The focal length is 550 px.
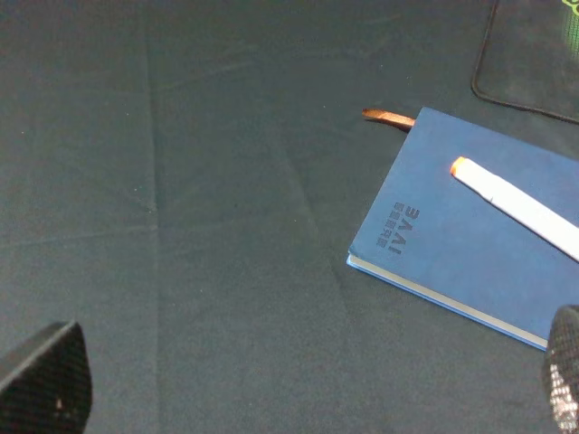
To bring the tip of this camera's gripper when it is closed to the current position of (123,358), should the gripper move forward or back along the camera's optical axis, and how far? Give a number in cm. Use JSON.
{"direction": "back", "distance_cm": 1.7}

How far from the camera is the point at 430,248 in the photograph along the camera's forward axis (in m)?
0.378

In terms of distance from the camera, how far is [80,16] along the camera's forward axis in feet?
1.732

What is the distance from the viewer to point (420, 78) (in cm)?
48.7

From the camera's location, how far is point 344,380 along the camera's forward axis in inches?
13.73

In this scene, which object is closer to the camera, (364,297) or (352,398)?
(352,398)

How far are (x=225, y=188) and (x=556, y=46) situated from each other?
0.334 metres

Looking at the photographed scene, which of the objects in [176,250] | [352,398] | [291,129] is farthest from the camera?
[291,129]

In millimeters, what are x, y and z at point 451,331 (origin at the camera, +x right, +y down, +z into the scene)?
(104, 74, 365)

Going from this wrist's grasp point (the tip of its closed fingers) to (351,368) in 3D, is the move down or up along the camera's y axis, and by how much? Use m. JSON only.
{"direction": "down", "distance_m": 0.065}

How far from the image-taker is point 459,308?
0.362 metres

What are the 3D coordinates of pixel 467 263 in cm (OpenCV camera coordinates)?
(11.7, 2.9, 37.3)

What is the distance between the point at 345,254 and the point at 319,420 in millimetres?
116

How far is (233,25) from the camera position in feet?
1.716

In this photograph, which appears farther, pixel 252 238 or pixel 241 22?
pixel 241 22

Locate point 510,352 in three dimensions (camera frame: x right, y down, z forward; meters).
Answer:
(0.042, 0.026, 0.109)

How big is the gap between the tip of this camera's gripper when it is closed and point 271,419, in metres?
0.232

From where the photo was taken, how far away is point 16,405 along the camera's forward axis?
0.087 meters

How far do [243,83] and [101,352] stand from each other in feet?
1.335

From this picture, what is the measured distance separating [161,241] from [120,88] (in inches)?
6.40

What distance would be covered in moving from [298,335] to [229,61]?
266mm

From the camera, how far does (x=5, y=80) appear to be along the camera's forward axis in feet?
1.587

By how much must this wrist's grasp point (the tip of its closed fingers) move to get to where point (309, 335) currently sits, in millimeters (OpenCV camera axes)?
(7, 47, 240)

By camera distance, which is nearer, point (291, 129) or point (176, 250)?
point (176, 250)

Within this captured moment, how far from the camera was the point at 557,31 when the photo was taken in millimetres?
519

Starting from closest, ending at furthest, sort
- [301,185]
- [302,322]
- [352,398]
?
[352,398]
[302,322]
[301,185]

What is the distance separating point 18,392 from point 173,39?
1.552 ft
